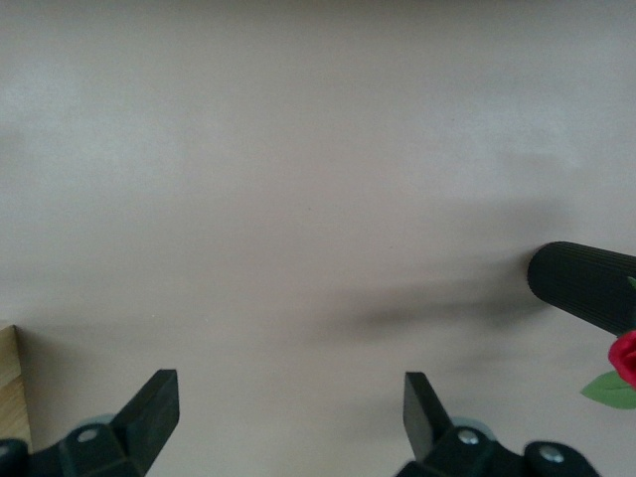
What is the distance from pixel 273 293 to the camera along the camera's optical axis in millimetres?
558

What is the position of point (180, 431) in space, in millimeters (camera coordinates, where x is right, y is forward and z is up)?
(-214, 583, -293)

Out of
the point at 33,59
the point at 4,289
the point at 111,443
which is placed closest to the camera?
the point at 111,443

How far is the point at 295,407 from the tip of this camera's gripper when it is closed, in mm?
469

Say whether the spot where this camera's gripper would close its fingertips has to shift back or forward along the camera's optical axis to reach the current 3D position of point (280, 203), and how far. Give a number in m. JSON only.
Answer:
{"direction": "forward", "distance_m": 0.376}

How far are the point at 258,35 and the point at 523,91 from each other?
37.3 centimetres

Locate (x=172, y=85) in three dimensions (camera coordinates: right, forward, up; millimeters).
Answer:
(-197, 507, 205)

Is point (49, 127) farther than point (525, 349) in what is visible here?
No

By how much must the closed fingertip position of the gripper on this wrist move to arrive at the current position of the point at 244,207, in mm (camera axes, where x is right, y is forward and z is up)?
(-95, 373, 106)

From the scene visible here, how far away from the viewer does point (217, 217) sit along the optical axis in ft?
1.761

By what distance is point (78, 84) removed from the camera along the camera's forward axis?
0.500 meters

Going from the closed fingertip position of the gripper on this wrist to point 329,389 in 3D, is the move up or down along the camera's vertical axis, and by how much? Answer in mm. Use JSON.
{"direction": "down", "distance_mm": 168}

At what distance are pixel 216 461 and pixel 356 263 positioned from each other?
37.9 cm

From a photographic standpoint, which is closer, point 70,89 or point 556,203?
point 70,89

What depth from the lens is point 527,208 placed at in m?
0.562

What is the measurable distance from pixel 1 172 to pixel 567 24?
0.797 metres

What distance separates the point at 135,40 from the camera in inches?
19.53

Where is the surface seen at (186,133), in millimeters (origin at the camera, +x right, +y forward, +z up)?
(-181, 517, 144)

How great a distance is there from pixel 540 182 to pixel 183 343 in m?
0.572

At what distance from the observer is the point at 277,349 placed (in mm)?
572

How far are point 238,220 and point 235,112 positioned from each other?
145 mm

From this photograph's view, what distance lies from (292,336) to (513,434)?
1.302ft

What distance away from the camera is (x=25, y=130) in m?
0.505

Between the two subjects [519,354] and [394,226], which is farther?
[519,354]

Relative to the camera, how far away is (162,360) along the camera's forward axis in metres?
0.564

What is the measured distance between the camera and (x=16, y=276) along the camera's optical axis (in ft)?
1.748

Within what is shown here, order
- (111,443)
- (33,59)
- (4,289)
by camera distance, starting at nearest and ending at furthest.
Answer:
(111,443) < (33,59) < (4,289)
